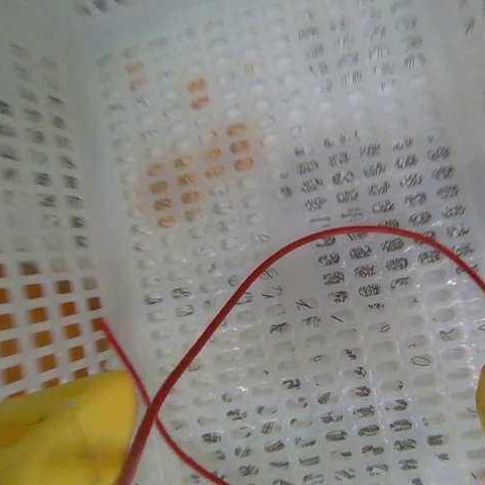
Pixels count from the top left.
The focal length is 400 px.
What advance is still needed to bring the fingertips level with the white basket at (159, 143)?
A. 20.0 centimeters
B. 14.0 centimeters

B.

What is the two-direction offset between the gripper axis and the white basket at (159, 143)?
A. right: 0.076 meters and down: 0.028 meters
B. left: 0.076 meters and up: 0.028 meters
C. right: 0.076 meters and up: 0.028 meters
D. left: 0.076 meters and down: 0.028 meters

B.

